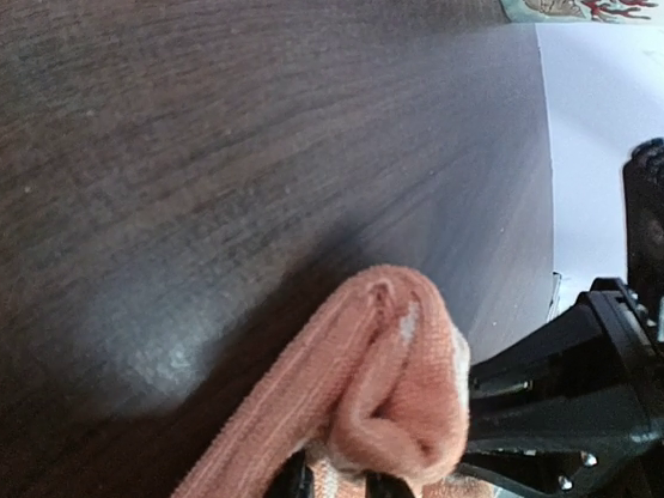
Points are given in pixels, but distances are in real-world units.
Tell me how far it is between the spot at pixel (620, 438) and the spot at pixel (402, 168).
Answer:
The 3D distance between the spot at pixel (620, 438) and the spot at pixel (402, 168) comes to 4.5 inches.
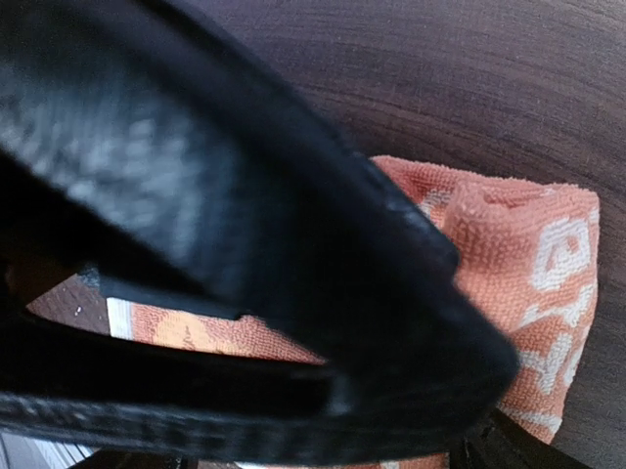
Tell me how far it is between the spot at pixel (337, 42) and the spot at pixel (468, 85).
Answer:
The 3D distance between the spot at pixel (337, 42) and the spot at pixel (468, 85) comes to 2.4 inches.
